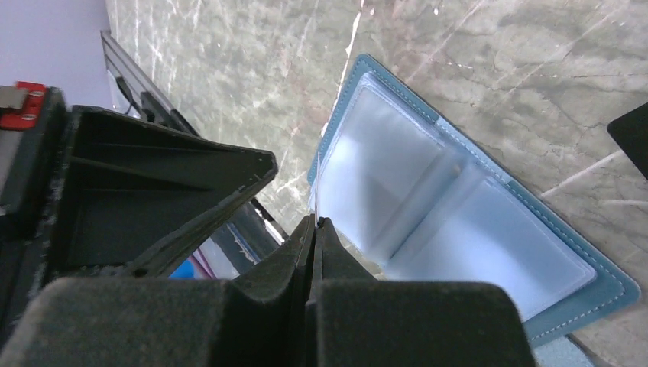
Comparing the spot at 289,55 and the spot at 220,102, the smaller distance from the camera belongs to the spot at 289,55.
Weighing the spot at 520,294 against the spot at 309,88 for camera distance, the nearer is the spot at 520,294.
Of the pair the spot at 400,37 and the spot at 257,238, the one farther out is the spot at 257,238.
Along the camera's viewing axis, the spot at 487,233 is 15 cm out.
